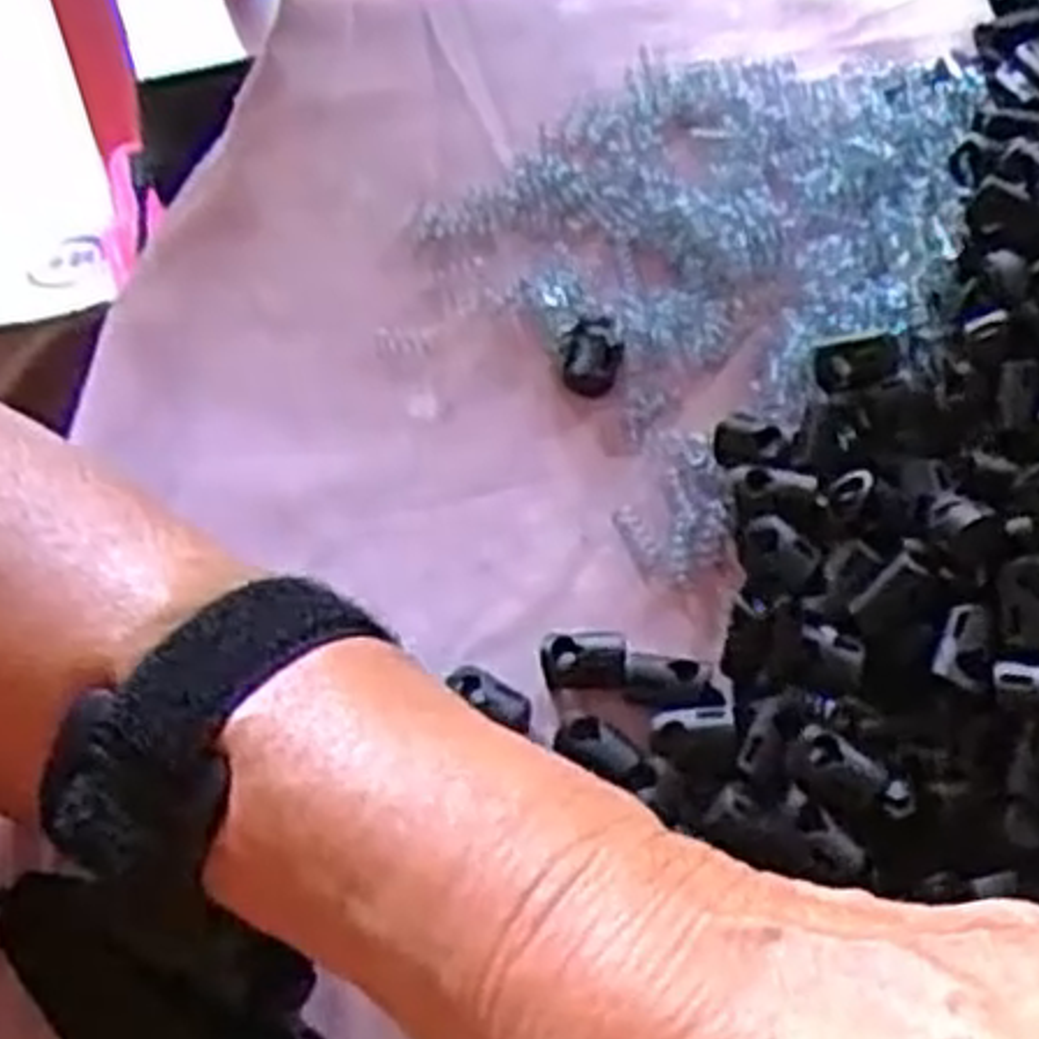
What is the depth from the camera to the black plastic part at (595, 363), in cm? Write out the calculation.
Edges: (591, 316), (591, 401)
Actual size parallel to the image plane ≈ 2.2 cm
Size in pixels = 401 - 316 = 85 px
Focal length ≈ 1480 px
Depth = focal length × actual size / size in pixels = 1480 × 2.2 / 85 = 38.3 cm
